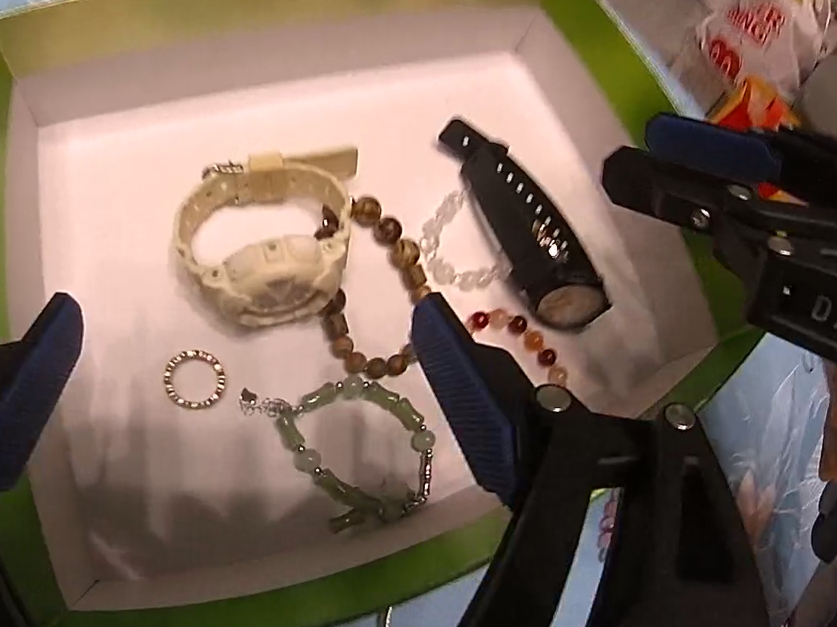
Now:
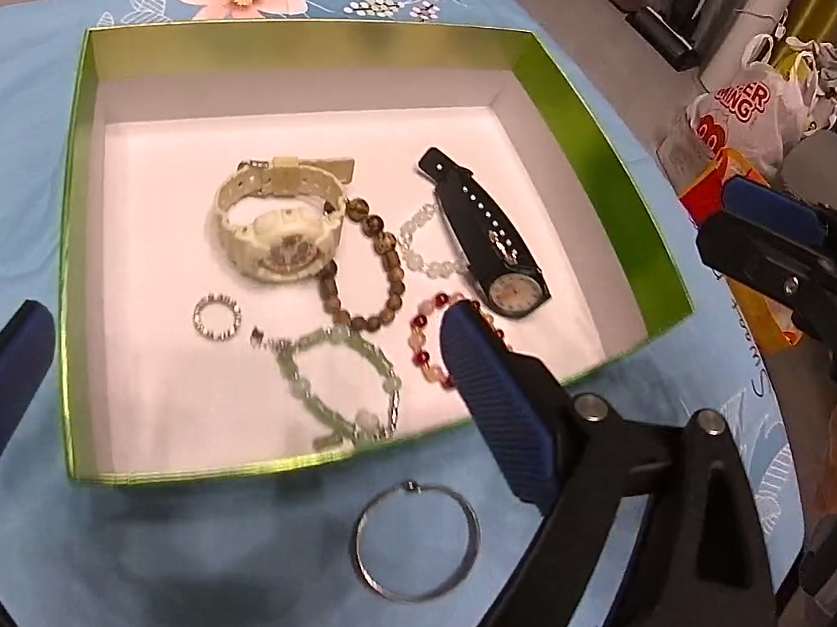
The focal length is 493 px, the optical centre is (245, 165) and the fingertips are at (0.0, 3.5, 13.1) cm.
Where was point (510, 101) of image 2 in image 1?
[541, 44]
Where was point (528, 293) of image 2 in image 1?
[585, 302]
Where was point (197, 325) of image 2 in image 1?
[169, 393]
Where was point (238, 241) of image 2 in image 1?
[208, 287]
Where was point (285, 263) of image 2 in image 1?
[276, 304]
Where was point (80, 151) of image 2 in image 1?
out of view
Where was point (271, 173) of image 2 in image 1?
[248, 178]
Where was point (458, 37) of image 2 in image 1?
out of view
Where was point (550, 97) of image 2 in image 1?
[590, 38]
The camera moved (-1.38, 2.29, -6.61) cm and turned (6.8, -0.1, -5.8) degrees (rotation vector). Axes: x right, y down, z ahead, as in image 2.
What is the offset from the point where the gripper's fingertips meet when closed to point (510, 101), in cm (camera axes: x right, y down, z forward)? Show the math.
Match in image 1: (541, 44)
Lens distortion: too large to triangulate
Depth ≈ 30.6 cm
Right of the camera ≈ 18.5 cm
Down from the camera ≈ -4.5 cm
From the fingertips = (right, down, depth) - fingertips = (18.5, -4.5, 30.6) - (0.0, 3.5, 13.1) = (18.5, -8.0, 17.5) cm
Would closing now pinch that exact spot? no
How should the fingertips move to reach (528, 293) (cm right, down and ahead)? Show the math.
Match in image 1: (585, 302)
Lens distortion: too large to triangulate
Depth ≈ 21.8 cm
Right of the camera ≈ 14.6 cm
Down from the camera ≈ 6.6 cm
From the fingertips = (right, down, depth) - fingertips = (14.6, 6.6, 21.8) - (0.0, 3.5, 13.1) = (14.6, 3.1, 8.7) cm
Would closing now pinch that exact spot? no
